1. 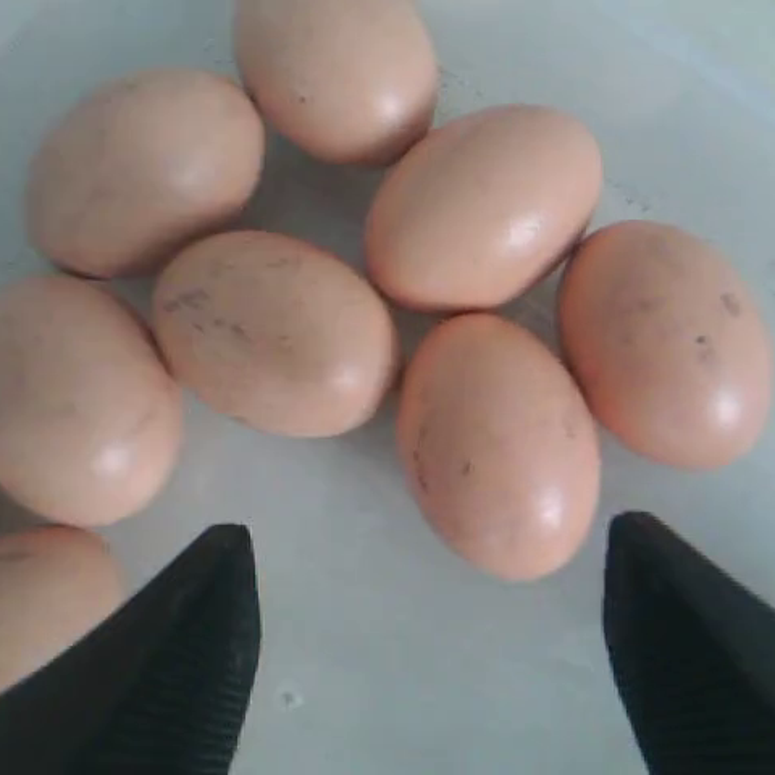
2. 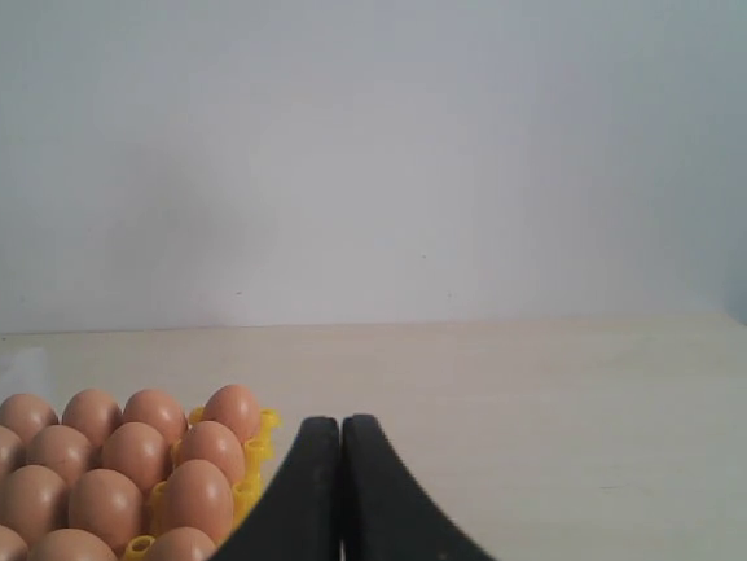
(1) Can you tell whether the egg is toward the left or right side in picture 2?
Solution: left
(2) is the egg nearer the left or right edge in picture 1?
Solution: right
